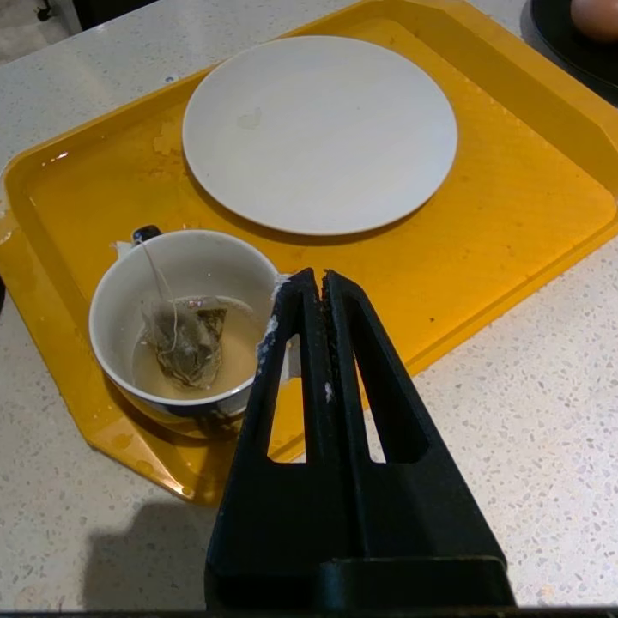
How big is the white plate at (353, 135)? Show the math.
Real size ≈ 20.0 cm
Endpoints: (183, 135), (457, 135)
Size in pixels = 457 − 183 = 274 px
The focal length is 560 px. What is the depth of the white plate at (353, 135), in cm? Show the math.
Distance = focal length × real size ÷ size in pixels = 560 × 20.0 ÷ 274 = 40.9 cm
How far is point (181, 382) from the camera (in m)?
0.298
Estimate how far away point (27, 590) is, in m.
0.281
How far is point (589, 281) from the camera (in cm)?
37.1
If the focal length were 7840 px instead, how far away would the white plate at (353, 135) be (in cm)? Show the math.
Distance = focal length × real size ÷ size in pixels = 7840 × 20.0 ÷ 274 = 572.3 cm
